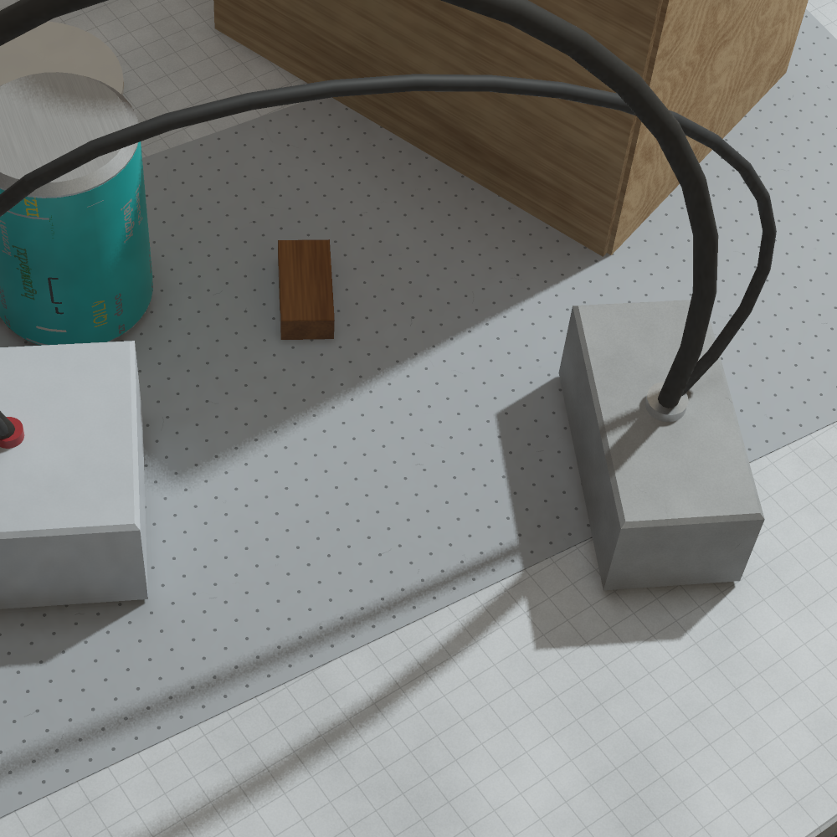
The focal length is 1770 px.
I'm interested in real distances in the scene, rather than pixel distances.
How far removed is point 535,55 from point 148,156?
21.0 centimetres

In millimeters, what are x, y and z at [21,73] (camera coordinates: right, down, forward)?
(-206, -179, 920)

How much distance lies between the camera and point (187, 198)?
2.885 feet

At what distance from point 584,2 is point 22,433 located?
30.3cm

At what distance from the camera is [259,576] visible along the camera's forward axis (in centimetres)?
75.4

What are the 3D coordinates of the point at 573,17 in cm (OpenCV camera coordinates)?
(6.8, -17.6, 78.2)

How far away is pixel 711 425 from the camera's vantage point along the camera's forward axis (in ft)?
2.461

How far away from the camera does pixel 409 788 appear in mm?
701

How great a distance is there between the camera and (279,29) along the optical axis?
91.9cm

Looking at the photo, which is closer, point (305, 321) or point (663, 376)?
point (663, 376)

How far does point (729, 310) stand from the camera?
85.9cm

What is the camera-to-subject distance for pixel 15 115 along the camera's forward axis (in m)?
0.752

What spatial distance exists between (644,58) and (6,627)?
364mm

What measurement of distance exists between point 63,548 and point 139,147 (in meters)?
0.177

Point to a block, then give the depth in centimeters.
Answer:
(305,290), 83.0 centimeters

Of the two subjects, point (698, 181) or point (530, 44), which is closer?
point (698, 181)

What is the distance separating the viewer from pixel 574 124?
0.825 meters

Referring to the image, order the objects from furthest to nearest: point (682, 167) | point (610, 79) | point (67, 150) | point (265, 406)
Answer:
point (265, 406) → point (67, 150) → point (682, 167) → point (610, 79)
